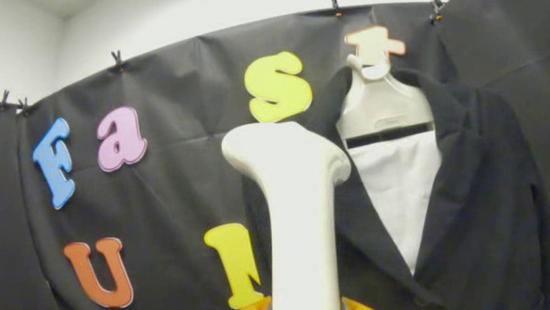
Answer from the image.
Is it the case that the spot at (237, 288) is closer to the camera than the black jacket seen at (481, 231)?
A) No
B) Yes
A) No
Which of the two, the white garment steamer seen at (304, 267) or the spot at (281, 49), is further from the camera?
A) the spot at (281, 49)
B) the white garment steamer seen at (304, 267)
A) the spot at (281, 49)
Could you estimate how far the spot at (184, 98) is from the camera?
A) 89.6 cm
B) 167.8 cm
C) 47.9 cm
A) 89.6 cm
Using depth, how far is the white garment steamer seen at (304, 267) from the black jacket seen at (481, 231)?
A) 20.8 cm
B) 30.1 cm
B) 30.1 cm
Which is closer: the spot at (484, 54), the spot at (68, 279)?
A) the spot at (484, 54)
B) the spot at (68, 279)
A) the spot at (484, 54)
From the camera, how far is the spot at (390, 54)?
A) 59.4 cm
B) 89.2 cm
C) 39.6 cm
B) 89.2 cm
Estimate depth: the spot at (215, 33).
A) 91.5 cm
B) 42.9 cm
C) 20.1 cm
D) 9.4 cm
A) 91.5 cm
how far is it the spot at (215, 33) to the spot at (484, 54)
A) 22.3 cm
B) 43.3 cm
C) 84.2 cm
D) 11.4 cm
C) 84.2 cm
